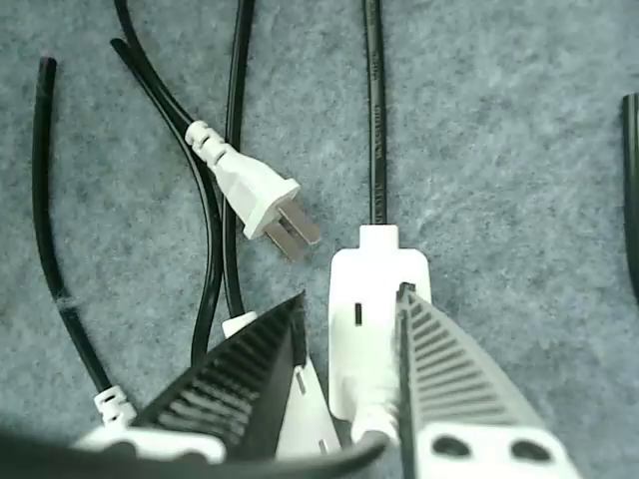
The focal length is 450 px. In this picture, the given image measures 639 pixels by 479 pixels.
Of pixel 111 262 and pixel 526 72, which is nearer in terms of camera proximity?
pixel 526 72

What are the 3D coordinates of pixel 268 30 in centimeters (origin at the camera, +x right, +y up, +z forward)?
(-1.6, 6.4, 13.9)

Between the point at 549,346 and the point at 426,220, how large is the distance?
0.052 meters

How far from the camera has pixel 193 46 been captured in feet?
0.473

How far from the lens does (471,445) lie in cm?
7.5

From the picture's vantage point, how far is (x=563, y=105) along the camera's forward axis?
12.5cm

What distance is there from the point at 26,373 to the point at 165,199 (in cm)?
9.0

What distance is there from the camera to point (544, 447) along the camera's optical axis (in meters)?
0.074

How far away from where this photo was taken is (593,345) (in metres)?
0.131

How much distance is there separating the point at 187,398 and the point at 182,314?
7.0 centimetres

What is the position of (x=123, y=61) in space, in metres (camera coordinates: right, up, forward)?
(-0.064, 0.059, 0.149)

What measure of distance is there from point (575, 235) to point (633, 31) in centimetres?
5.6

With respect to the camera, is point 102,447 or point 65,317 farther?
point 65,317

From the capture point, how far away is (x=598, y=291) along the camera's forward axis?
129 mm

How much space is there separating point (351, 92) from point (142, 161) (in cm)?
7.3

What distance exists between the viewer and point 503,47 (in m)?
0.126

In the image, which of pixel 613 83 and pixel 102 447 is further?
pixel 613 83

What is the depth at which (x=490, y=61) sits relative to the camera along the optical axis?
0.128 metres

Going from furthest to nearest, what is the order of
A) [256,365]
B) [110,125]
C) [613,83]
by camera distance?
1. [110,125]
2. [613,83]
3. [256,365]

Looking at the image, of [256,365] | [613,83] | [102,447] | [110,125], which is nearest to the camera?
[102,447]

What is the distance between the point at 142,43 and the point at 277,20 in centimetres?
4.6

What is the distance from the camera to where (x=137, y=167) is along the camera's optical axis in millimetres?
152

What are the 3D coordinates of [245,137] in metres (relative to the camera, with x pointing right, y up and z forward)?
(-0.024, 0.033, 0.144)
